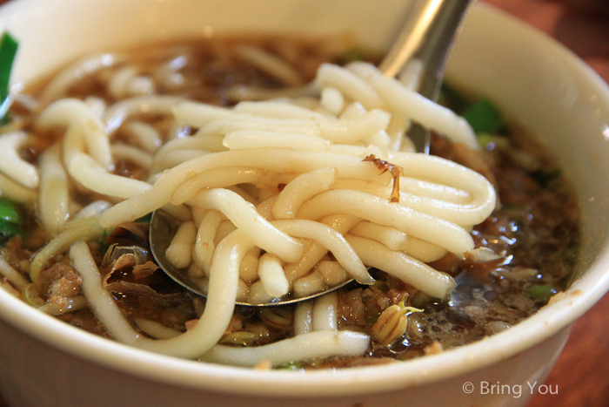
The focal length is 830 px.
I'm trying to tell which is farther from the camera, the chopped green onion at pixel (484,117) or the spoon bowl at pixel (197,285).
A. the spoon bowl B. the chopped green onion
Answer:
B
